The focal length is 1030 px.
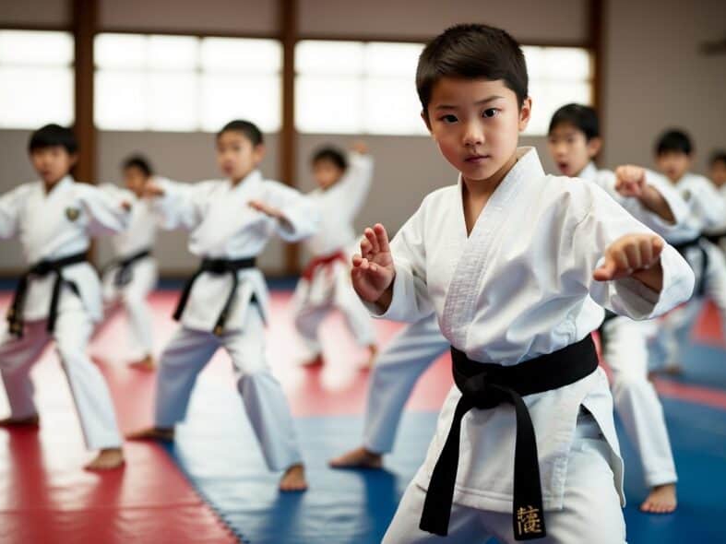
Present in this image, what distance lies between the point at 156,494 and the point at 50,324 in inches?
40.4

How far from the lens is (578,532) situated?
2.00 meters

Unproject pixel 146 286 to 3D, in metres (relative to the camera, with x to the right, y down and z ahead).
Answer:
(-1.52, 0.10, 7.24)

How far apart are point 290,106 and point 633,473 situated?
923 centimetres

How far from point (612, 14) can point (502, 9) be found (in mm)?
1530

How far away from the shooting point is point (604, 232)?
1.93 meters

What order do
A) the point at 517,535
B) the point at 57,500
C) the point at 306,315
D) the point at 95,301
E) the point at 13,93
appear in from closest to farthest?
the point at 517,535 → the point at 57,500 → the point at 95,301 → the point at 306,315 → the point at 13,93

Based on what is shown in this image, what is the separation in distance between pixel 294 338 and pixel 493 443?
6.14m

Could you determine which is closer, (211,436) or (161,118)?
(211,436)

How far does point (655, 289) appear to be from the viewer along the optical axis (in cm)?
184

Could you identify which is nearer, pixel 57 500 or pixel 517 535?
pixel 517 535

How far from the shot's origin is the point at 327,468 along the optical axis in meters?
4.25

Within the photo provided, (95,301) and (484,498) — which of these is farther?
(95,301)

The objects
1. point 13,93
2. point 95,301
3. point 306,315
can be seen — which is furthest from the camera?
point 13,93

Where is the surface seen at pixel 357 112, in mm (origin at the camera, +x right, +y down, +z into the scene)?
(-70, -2027, 13157)

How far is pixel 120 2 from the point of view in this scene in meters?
12.4

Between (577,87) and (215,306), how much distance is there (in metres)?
10.5

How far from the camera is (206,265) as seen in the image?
4.36 m

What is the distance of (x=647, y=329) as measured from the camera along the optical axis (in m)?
4.56

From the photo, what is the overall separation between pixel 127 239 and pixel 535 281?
5.66 m

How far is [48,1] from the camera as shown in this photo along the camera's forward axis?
12178 millimetres

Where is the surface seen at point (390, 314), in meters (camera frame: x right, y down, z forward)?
(0.06, 0.09, 2.26)

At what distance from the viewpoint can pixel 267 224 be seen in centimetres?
428
